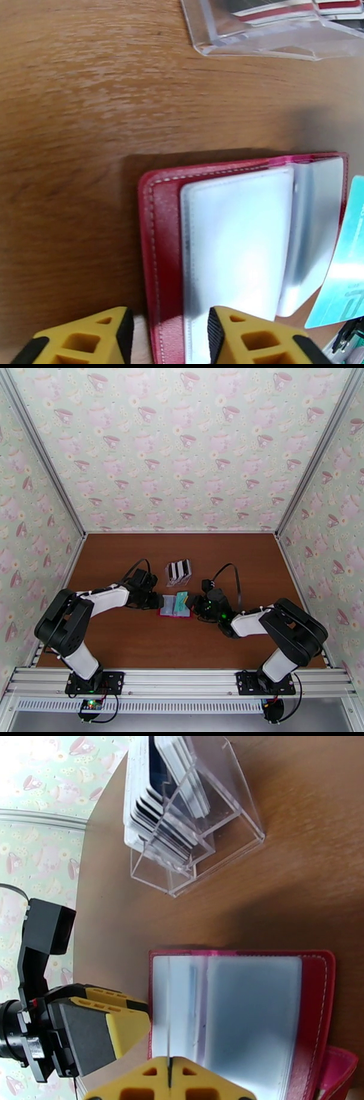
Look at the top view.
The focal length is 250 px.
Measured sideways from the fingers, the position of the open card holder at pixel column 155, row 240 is 0.9 cm left.
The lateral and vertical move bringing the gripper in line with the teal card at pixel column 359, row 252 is 9.1 cm right and 1.1 cm up.
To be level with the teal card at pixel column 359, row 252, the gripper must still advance 1.3 cm.
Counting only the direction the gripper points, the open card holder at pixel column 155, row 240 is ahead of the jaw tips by 0.9 cm.
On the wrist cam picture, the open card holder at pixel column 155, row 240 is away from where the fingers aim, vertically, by 3.1 cm up.
